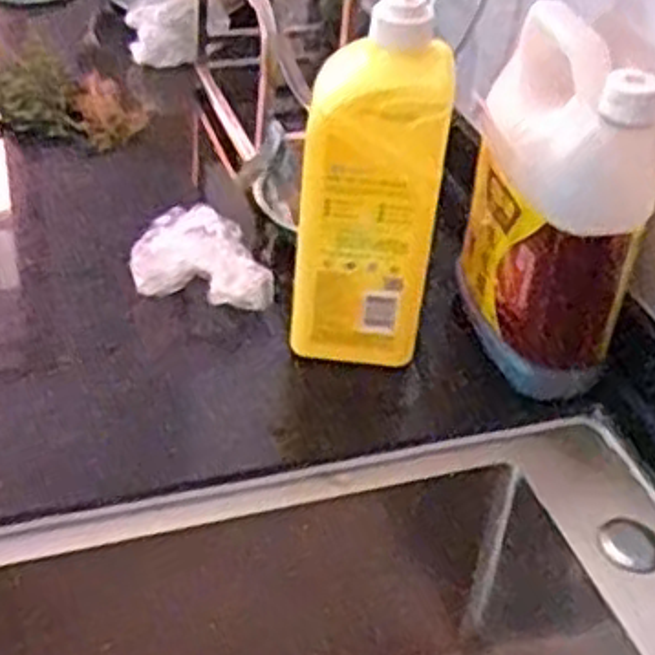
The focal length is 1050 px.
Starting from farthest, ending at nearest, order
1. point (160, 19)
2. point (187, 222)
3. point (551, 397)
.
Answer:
point (160, 19)
point (187, 222)
point (551, 397)

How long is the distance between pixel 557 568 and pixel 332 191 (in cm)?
29.9

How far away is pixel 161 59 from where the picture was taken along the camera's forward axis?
3.522 ft

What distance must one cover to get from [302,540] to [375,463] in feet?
0.214

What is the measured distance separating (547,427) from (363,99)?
0.257 metres

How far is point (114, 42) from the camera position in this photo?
1.218 meters

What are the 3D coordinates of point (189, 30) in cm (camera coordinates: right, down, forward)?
(-14.0, -30.2, 104.5)

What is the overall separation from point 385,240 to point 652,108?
173mm

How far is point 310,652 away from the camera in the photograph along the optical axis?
2.346ft

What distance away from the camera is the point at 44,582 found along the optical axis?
2.006 ft

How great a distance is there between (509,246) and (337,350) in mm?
132

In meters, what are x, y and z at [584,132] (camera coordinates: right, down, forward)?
(0.145, -0.110, 0.597)

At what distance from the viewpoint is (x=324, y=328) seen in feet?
2.292

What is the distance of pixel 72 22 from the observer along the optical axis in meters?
1.218

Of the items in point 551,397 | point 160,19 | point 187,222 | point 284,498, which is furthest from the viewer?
point 160,19

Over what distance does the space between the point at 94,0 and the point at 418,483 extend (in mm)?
790

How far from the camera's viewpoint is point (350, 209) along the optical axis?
639 mm

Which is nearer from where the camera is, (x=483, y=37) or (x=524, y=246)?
(x=524, y=246)

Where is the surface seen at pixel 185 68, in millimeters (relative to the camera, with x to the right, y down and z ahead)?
(-142, -260, 1037)

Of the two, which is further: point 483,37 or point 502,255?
point 483,37

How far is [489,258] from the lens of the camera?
0.706 m

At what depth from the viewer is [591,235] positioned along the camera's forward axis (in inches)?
24.86

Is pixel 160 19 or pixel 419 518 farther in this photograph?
pixel 160 19
